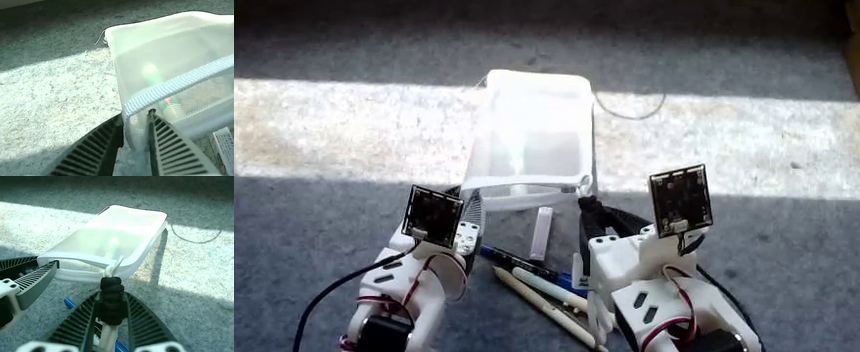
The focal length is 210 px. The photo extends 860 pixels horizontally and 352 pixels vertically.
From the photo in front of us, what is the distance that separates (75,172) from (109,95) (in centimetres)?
17.0

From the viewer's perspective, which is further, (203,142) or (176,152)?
(203,142)

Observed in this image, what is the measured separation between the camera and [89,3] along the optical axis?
1.382ft

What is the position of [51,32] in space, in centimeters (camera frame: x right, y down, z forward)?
(-10.9, -9.3, 36.5)

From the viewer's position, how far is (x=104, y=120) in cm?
22.8

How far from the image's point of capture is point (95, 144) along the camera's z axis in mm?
100

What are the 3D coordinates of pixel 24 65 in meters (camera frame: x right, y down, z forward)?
(-0.132, -0.033, 0.314)

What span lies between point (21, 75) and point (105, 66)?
0.12 meters

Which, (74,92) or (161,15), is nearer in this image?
(74,92)

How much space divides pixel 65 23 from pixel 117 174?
28.4 cm

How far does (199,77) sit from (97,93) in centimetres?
15.1

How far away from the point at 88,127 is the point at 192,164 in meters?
0.15

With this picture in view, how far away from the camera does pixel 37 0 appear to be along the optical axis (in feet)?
1.36

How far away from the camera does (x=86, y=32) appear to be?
13.92 inches

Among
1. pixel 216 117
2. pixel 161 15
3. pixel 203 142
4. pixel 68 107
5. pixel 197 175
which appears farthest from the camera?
pixel 161 15

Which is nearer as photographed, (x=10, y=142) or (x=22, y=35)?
(x=10, y=142)

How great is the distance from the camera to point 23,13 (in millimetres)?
422

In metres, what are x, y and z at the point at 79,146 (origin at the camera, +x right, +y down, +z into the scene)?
(-0.017, 0.027, 0.099)

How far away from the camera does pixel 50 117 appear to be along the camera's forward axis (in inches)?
9.46

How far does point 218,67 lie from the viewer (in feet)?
0.42

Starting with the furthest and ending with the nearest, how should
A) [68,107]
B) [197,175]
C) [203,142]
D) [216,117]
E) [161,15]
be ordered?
[161,15], [68,107], [203,142], [216,117], [197,175]

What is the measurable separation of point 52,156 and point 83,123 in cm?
4.4

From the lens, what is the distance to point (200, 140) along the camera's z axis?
0.20m
